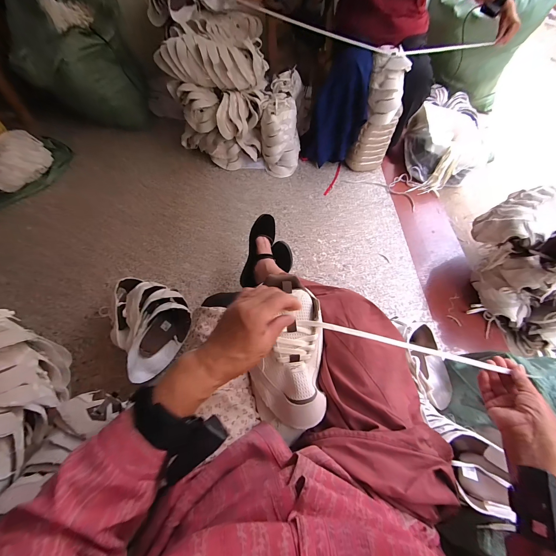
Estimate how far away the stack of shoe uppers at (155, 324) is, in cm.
82.0
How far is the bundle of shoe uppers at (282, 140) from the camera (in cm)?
125.9
